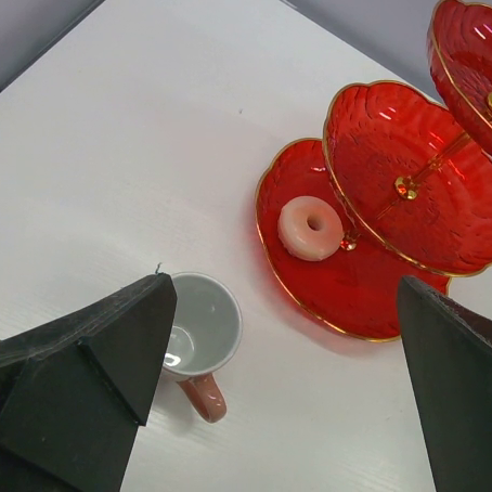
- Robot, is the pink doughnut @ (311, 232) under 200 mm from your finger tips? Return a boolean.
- False
